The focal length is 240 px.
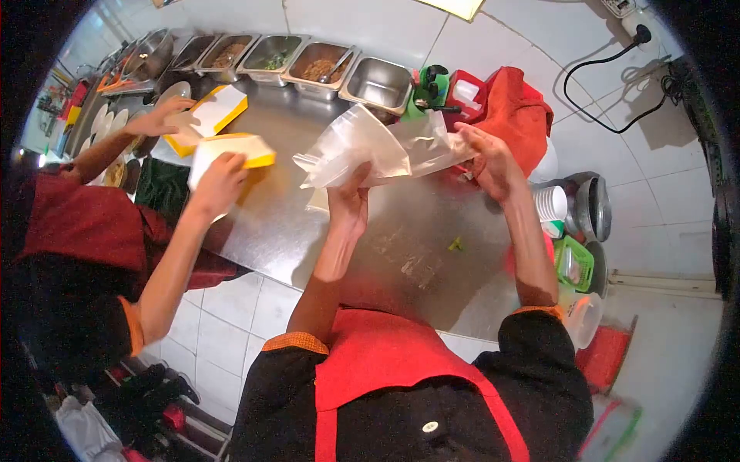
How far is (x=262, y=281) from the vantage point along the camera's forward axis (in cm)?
135.0

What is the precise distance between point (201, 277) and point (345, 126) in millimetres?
680

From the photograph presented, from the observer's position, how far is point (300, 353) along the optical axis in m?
0.328

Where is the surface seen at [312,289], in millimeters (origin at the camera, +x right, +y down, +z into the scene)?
(-94, 78, 366)

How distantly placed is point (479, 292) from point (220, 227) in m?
0.765

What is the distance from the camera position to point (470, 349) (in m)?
1.592

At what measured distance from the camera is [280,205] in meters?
0.544

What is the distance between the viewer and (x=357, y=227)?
1.198 ft

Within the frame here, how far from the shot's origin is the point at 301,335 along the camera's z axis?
34.3 cm

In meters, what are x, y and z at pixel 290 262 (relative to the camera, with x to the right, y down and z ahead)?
(-0.192, 0.053, 0.544)

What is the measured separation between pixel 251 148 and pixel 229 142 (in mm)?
60

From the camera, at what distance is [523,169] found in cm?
42.8

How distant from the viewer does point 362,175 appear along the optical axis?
33.4cm

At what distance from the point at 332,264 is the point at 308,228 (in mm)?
220

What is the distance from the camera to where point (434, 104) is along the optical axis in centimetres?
46.3

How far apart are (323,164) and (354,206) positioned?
78 mm

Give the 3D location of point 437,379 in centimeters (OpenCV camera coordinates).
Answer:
(6.7, 13.9, 20.1)
